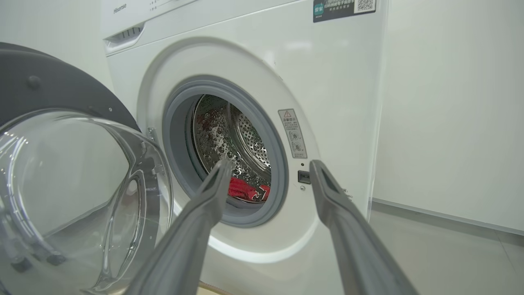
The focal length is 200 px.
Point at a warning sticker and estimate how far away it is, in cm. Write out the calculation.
Location: (293, 133)
Edges: (285, 109), (301, 158)
Size in pixels = sqrt((301 - 285)^2 + (158 - 109)^2) = 52 px
Real size: about 7.6 cm
Depth = focal length * real size / size in pixels = 200 * 7.6 / 52 = 29.2 cm
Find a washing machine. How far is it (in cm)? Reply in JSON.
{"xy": [328, 82], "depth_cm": 23.1}
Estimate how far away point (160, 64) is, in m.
0.38
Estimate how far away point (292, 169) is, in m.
0.32
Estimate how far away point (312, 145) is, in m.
0.28
